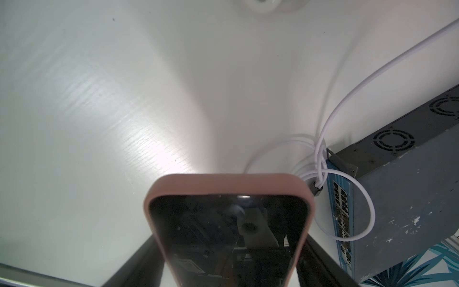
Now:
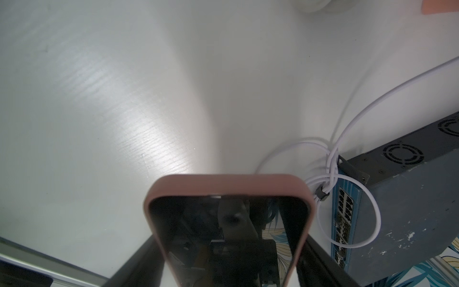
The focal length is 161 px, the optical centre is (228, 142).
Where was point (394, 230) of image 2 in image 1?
[397, 217]
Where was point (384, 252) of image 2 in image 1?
[390, 240]
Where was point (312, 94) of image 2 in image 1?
[288, 93]
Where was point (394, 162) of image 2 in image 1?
[384, 150]
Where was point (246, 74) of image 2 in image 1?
[215, 83]
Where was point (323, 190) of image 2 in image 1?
[316, 185]
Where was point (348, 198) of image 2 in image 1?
[342, 191]
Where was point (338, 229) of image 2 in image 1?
[338, 221]
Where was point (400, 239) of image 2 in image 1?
[405, 225]
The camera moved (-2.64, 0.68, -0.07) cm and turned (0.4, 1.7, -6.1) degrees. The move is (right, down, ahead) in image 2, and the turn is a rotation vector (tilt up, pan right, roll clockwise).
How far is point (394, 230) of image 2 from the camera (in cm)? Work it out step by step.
Match in image 1: (397, 217)
Lens distortion: small, but non-square pixels can throw off triangulation
Estimated depth: about 28.2 cm
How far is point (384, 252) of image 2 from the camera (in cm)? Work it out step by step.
Match in image 1: (390, 240)
Lens distortion: small, but non-square pixels can throw off triangulation
Estimated depth: about 33.2 cm
